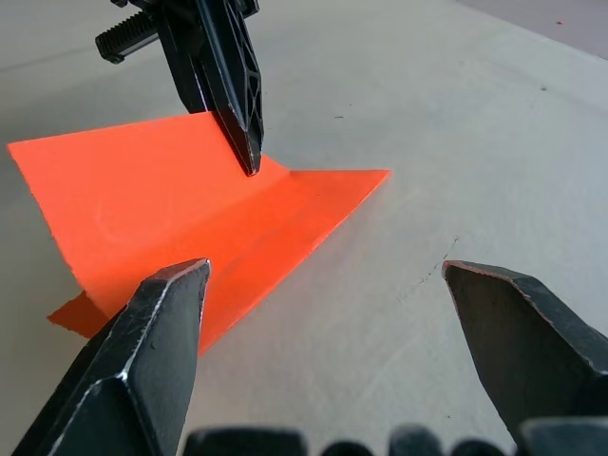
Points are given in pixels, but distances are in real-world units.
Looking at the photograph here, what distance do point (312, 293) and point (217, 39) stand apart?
108mm

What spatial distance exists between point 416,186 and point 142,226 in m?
0.130

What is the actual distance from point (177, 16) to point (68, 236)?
96 mm

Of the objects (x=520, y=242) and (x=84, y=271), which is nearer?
(x=84, y=271)

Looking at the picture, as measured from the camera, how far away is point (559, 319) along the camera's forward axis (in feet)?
0.211

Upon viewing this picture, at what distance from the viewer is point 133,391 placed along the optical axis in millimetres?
58

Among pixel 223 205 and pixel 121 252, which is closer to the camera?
pixel 121 252

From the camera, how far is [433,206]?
0.592 ft

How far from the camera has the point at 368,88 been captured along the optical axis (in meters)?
0.236

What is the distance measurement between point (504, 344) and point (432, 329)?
7.1 cm

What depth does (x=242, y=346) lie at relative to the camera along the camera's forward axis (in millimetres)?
142

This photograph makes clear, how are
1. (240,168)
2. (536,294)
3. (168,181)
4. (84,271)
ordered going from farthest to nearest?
(240,168) → (168,181) → (84,271) → (536,294)

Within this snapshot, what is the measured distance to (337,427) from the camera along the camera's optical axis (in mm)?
126

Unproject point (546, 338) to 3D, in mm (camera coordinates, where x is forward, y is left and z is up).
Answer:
(64, -42, -20)

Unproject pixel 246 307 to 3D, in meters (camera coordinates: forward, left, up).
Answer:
(0.129, 0.020, -0.028)

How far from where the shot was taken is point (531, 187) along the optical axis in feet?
0.602

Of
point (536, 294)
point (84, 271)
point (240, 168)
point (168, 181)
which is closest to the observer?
point (536, 294)

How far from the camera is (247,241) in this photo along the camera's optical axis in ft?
0.499

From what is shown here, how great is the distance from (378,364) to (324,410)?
2.6 centimetres

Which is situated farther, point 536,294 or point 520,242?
point 520,242

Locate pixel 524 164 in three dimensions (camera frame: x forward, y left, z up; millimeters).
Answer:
(192, -115, 31)

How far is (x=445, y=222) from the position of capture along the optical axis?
175 millimetres

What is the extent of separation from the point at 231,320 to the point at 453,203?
0.120 meters
